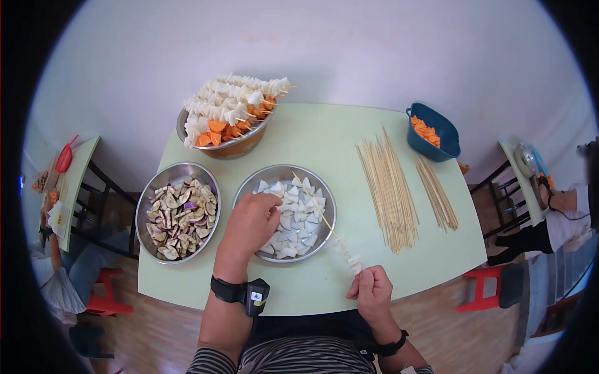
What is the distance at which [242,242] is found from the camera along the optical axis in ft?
0.88

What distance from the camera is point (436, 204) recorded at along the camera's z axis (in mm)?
461

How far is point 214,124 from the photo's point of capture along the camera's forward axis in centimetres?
32.5

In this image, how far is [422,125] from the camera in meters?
0.56

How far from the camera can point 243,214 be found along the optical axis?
286 millimetres

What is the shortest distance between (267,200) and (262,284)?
0.468 ft

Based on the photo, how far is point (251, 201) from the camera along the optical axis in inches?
11.82

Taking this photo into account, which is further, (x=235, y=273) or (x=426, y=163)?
(x=426, y=163)

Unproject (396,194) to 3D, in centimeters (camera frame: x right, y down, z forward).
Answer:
(21.2, 2.4, 45.7)

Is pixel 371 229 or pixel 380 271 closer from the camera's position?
pixel 380 271

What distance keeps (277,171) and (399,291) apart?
0.44 m

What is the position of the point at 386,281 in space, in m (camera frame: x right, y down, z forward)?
(0.127, 0.167, 0.286)

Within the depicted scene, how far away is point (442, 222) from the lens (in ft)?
1.43

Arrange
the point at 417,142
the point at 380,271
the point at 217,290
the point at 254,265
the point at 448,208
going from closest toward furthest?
1. the point at 217,290
2. the point at 380,271
3. the point at 254,265
4. the point at 448,208
5. the point at 417,142

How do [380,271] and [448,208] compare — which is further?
[448,208]

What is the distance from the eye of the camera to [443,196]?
47.2cm

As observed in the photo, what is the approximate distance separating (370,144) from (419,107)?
26.0cm

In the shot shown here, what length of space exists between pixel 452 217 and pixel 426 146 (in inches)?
8.80

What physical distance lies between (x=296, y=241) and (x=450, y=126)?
0.62 meters

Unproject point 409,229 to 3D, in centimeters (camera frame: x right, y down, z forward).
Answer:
(23.6, 11.0, 41.8)

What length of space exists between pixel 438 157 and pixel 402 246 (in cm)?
30.2

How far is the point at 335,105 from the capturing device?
540 mm

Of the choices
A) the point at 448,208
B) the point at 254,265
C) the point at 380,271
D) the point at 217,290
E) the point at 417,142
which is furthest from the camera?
the point at 417,142
